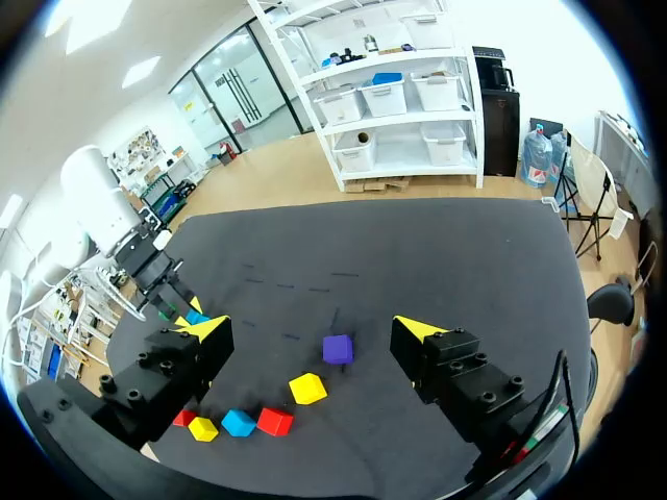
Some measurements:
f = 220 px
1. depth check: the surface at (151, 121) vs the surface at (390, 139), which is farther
The surface at (151, 121).
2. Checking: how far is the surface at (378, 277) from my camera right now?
About 31.5 centimetres.
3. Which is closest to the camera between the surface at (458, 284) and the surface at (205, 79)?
The surface at (458, 284).
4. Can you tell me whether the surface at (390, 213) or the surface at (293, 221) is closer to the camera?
The surface at (390, 213).
